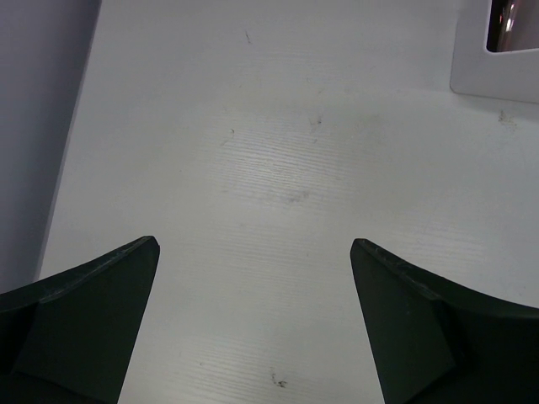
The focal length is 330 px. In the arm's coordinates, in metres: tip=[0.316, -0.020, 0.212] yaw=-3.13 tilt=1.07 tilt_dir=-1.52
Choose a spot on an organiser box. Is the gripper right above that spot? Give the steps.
Organiser box: at (502, 72)
Going straight down, the gripper lands at: (274, 257)
Gap right in the picture ≈ 0.213 m
Gap up in the picture ≈ 0.165 m
Picture right, in the arm's axes = (cos(yaw), sin(yaw)) = (cos(-3.13), sin(-3.13)) = (-1.000, -0.012)
Picture up, in the arm's axes = (-sin(yaw), cos(yaw)) = (0.012, -1.000)
Move = gap right × picture right + gap up × picture up = 0.213 × (-1.000, -0.012) + 0.165 × (0.012, -1.000) = (-0.211, -0.168) m
New position = tip + move = (0.316, -0.020) + (-0.211, -0.168) = (0.105, -0.188) m
Distance to move = √((-0.211)² + (-0.168)²) = 0.270 m
Lined up (within 0.02 m)? 0.270 ≥ 0.02, so no
